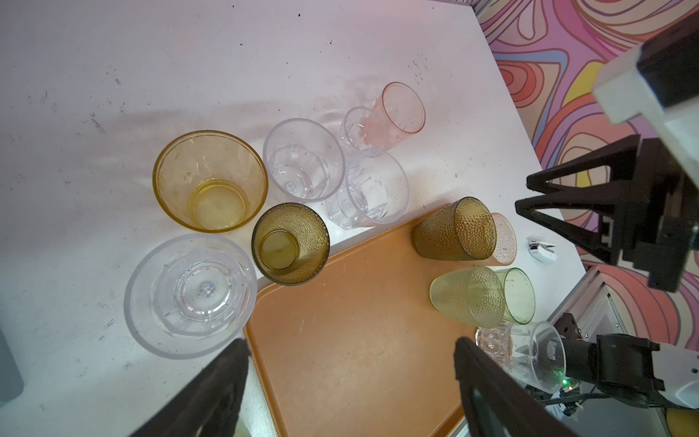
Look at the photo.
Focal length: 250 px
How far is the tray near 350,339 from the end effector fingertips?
The gap from the gripper tips to the tray near 350,339 is around 236 mm.
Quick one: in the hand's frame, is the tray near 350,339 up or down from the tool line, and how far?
For the arm to point straight at the tray near 350,339, its up/down shift in the gripper's frame is 183 mm down.
